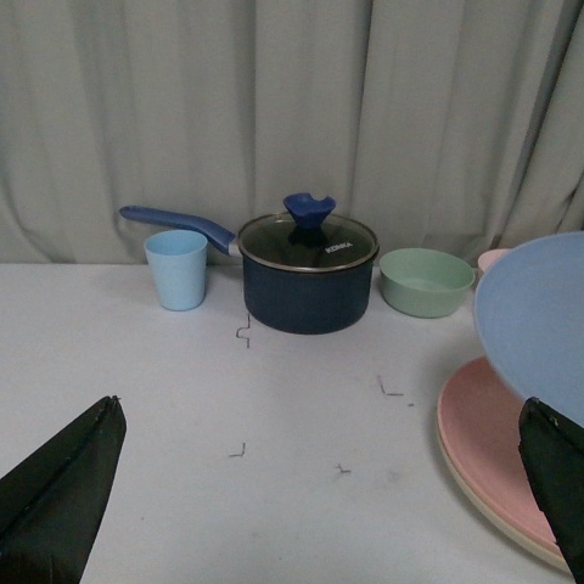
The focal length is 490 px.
- Required end-effector translation to the pink plate at x=479, y=410?
(1) 184 millimeters left / 237 millimeters down / 251 millimeters forward
(2) 184 millimeters left / 237 millimeters up / 251 millimeters forward
(3) 184 millimeters right / 237 millimeters down / 251 millimeters forward
(4) 184 millimeters right / 237 millimeters up / 251 millimeters forward
- (3)
- How far do the fingertips need to slide left or right to match up with the light blue plate at x=566, y=304?
(1) 229 millimeters left
(2) 229 millimeters right
- (2)
- Tell me how much farther the gripper must advance to line up with the light blue plate at x=566, y=304.
(1) 135 millimeters
(2) 251 millimeters
- (2)
